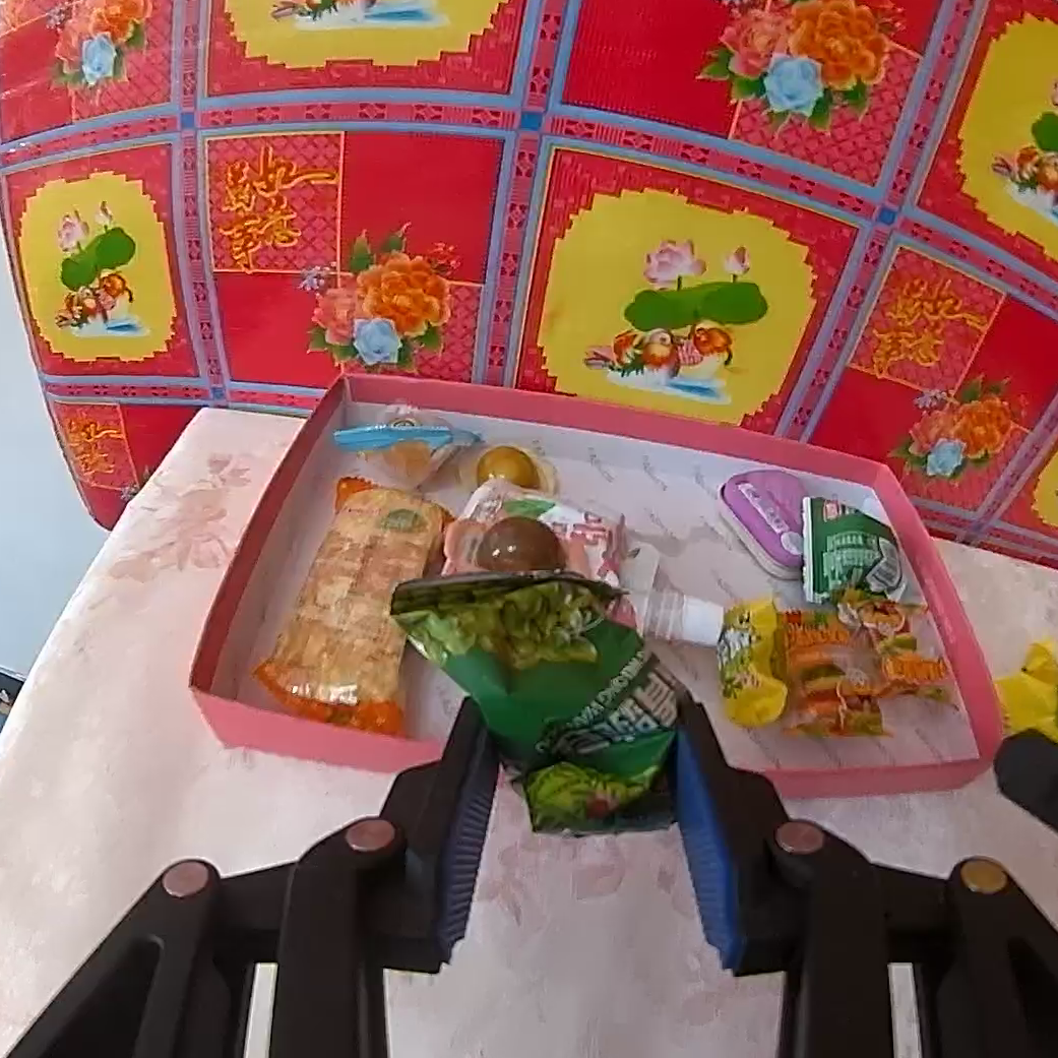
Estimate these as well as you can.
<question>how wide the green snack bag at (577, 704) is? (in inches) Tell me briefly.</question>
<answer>About 1.3 in.</answer>
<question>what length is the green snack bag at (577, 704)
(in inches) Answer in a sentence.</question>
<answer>I'd say 2.2 in.</answer>
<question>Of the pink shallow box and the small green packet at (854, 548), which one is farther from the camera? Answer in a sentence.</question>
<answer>It's the pink shallow box.</answer>
